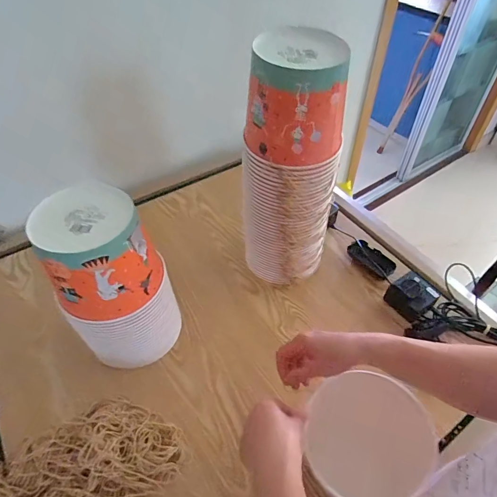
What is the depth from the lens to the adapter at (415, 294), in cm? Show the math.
Edges: (391, 283), (425, 313)
Actual size across the view ~ 9.1 cm
Apparent size = sqrt((425 - 391)**2 + (313 - 283)**2) = 45 px
Focal length ~ 360 px
Distance from the camera = focal length * actual size / apparent size = 360 * 9.1 / 45 = 72.8 cm
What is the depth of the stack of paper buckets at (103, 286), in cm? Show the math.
Edges: (64, 189), (151, 364)
Actual size across the view ~ 30.3 cm
Apparent size = sqrt((151 - 64)**2 + (364 - 189)**2) = 195 px
Distance from the camera = focal length * actual size / apparent size = 360 * 30.3 / 195 = 55.9 cm
